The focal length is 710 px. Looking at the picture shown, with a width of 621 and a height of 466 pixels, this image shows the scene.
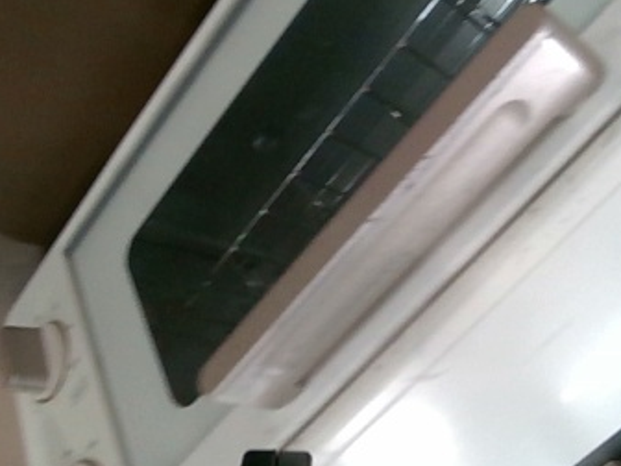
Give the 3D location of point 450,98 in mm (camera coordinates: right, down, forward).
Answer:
(32, -31, 164)

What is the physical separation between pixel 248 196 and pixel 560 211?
133 millimetres

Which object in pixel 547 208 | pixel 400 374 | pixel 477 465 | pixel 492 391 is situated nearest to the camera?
pixel 547 208

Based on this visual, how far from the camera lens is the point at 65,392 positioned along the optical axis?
0.309m

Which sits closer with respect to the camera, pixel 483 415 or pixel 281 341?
pixel 281 341

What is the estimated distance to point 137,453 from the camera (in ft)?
0.860

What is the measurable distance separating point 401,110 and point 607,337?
105mm

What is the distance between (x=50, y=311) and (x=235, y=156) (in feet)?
0.416

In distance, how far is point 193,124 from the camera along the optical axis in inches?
11.87

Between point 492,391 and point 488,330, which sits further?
point 492,391

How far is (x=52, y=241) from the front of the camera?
384 millimetres

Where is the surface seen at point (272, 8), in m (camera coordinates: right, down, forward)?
(-0.015, -0.089, 0.282)

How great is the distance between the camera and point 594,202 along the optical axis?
0.563 feet

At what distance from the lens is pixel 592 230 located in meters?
0.180

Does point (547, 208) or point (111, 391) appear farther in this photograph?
point (111, 391)

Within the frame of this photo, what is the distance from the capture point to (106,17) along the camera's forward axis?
0.308 meters

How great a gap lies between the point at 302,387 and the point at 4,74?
198 millimetres

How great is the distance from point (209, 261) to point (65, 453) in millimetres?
105

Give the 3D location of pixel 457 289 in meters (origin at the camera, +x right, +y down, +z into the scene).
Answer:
(0.038, 0.014, 0.182)

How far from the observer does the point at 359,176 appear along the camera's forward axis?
241 mm

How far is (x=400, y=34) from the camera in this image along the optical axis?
23.5cm

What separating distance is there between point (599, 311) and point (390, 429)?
0.075 metres

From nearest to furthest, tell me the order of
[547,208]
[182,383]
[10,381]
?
1. [547,208]
2. [182,383]
3. [10,381]
